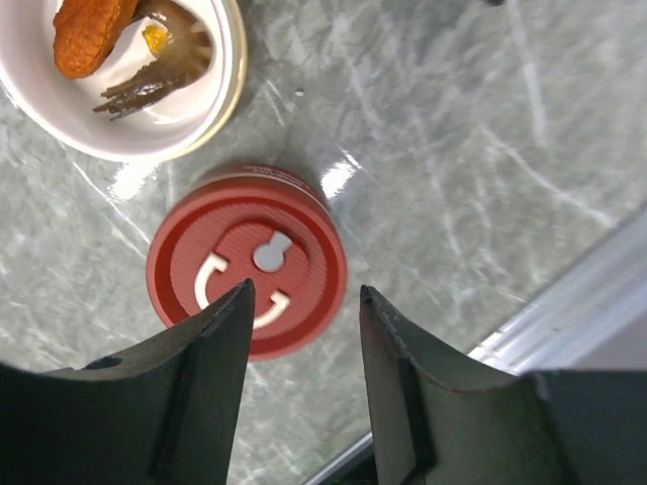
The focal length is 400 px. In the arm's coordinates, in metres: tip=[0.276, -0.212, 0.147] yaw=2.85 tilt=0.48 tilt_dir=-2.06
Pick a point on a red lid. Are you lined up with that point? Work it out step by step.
Red lid: pixel (253, 222)
Where the gripper would land: (299, 219)
Error right in the image ≈ -0.025 m
Error up in the image ≈ 0.001 m
Image right, in the arm's axes = (cos(yaw), sin(yaw)) = (cos(2.85), sin(2.85)) = (-0.958, 0.287)
Image up, in the arm's axes = (-sin(yaw), cos(yaw)) = (-0.287, -0.958)
Move = error right × image right + error up × image up = -0.025 × (-0.958, 0.287) + 0.001 × (-0.287, -0.958) = (0.024, -0.008) m
Target = tip + move = (0.276, -0.212) + (0.024, -0.008) = (0.300, -0.220) m
Length of the move = √(0.024² + (-0.008)²) = 0.025 m
Lined up (within 0.02 m)? 0.025 ≥ 0.02, so no
